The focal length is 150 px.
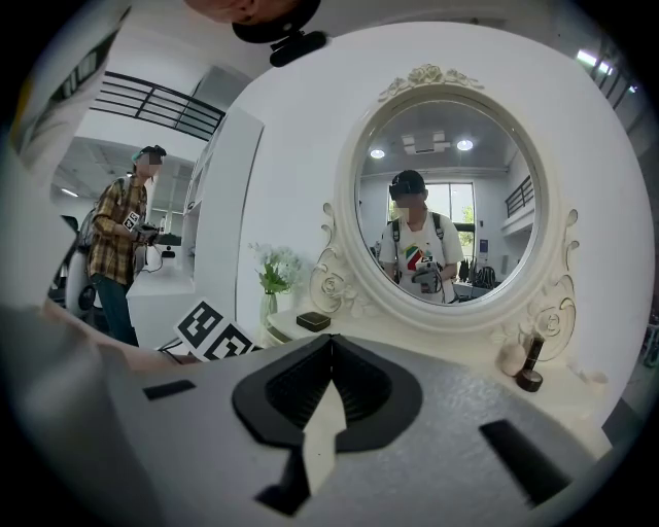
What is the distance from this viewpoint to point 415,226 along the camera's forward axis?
0.325 m

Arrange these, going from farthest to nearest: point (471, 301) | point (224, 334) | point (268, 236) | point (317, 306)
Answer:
point (268, 236) > point (317, 306) > point (471, 301) > point (224, 334)

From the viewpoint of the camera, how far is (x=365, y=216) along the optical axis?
39.1 cm

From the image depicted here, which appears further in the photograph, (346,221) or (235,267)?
(235,267)

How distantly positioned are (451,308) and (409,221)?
208mm

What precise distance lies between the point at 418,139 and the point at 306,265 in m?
0.484

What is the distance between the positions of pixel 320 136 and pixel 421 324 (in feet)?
2.139

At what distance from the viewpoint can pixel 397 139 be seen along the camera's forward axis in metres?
0.346

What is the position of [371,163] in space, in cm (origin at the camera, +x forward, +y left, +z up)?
(38.5, -10.8, 26.8)

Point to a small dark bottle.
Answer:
(530, 362)

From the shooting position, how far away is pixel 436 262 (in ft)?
0.972

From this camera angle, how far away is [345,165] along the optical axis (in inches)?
15.34

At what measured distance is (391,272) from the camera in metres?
0.343

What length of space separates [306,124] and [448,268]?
0.743 m

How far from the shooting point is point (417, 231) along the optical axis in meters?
0.322

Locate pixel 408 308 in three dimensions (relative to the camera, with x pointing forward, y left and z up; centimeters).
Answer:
(29.0, -15.5, -10.0)

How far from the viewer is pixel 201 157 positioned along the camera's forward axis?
3.242 feet

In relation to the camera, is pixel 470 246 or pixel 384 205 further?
pixel 384 205
